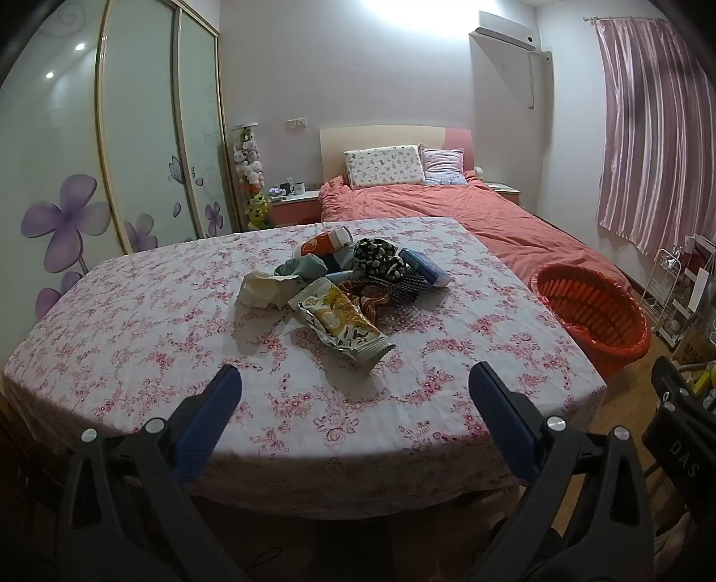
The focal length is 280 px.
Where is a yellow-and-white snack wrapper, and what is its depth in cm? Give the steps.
Pixel: (343, 325)
Endpoints: (323, 342), (358, 306)
Span in pixels = √((358 - 323)² + (342 - 306)²) = 50 px
Physical span ≈ 5.6 cm
Distance = focal length · physical span / span in pixels = 280 · 5.6 / 50 = 31.4 cm
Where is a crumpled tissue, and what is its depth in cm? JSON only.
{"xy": [264, 291], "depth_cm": 35.1}
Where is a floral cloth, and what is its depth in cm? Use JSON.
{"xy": [179, 340], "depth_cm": 32.2}
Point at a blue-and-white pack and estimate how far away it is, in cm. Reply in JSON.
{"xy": [425, 269], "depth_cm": 37.5}
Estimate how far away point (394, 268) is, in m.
0.373
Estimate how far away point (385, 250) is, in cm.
39.2
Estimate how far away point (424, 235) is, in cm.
58.8
